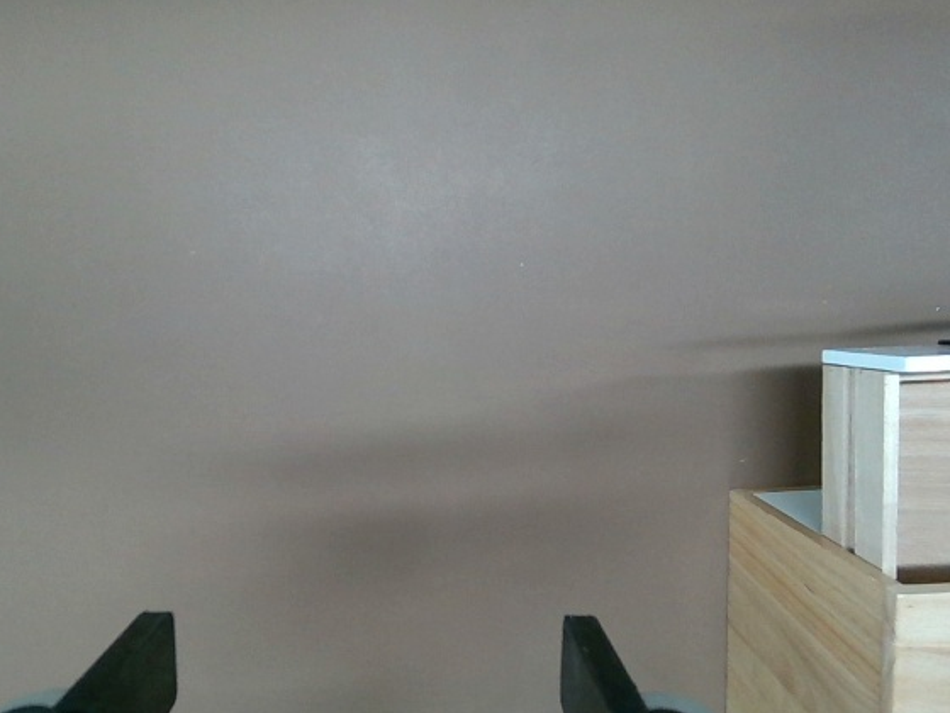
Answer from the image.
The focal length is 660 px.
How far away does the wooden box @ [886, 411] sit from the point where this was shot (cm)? 40.3 centimeters.
